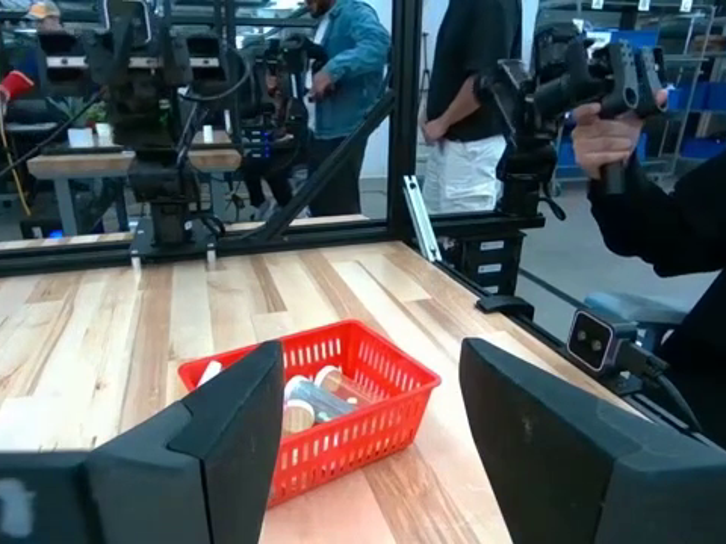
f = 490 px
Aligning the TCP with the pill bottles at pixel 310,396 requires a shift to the left.
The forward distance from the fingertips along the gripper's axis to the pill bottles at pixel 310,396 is 210 millimeters.
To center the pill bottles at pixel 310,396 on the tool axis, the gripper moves 26 millimeters to the left and 148 millimeters down.
